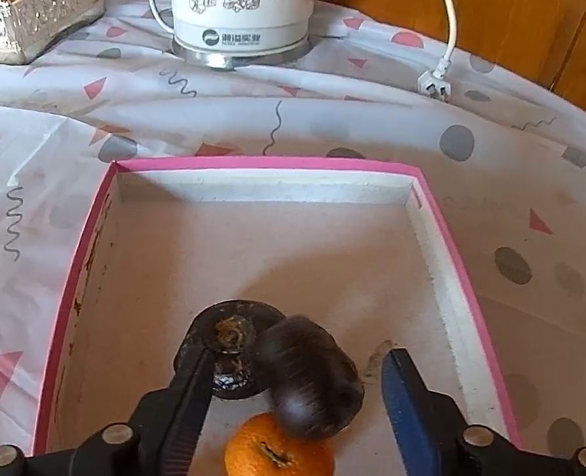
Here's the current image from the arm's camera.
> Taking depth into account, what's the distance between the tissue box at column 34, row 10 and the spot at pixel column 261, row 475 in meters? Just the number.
0.513
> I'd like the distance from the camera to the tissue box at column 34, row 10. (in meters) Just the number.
0.348
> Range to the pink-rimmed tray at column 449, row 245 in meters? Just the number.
0.199
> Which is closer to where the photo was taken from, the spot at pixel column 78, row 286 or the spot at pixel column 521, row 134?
spot at pixel column 78, row 286
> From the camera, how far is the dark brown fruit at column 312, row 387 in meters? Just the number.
0.110
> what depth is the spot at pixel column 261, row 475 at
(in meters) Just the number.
0.114
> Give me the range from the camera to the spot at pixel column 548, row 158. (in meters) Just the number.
0.301
